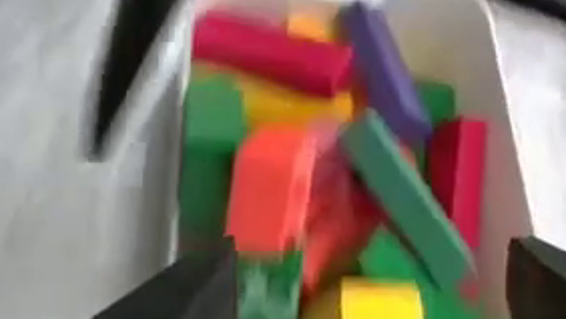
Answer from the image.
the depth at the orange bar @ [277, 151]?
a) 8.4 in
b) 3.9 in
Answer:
a
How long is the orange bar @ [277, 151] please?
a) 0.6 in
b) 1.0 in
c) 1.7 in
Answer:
c
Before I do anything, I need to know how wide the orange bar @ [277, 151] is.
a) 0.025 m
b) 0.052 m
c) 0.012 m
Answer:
a
